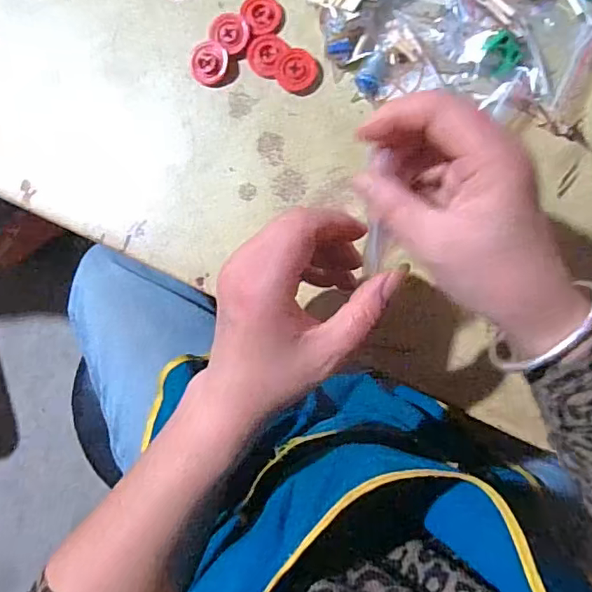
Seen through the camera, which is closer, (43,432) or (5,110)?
(5,110)

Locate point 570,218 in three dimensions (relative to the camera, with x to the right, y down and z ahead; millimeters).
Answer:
(200, -58, 381)

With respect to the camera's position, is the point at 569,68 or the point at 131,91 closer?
the point at 569,68

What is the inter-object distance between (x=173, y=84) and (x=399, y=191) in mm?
248

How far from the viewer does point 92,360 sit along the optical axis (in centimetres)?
60.7

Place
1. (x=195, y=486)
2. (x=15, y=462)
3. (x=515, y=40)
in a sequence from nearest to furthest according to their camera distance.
(x=195, y=486), (x=515, y=40), (x=15, y=462)

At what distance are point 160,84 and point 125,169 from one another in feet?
0.252

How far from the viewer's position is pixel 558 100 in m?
0.374

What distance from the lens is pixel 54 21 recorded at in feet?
1.406

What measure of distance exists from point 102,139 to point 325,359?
284 mm

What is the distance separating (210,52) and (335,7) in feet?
0.340

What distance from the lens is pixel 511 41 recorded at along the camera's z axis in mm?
365

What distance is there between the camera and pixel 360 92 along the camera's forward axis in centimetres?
39.1

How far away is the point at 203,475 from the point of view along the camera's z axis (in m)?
0.323

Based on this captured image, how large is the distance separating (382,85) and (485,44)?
7.7 cm

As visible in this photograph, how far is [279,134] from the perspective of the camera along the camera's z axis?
0.405 metres

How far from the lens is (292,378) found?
29.1 centimetres

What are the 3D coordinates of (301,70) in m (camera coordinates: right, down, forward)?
(0.004, -0.177, 0.396)

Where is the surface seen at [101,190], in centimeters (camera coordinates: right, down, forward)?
(-16.1, -8.8, 42.7)

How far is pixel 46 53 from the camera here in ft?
1.420

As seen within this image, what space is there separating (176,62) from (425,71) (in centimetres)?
20.1

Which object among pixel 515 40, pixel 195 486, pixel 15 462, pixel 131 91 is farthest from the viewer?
pixel 15 462

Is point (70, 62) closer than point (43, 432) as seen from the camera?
Yes
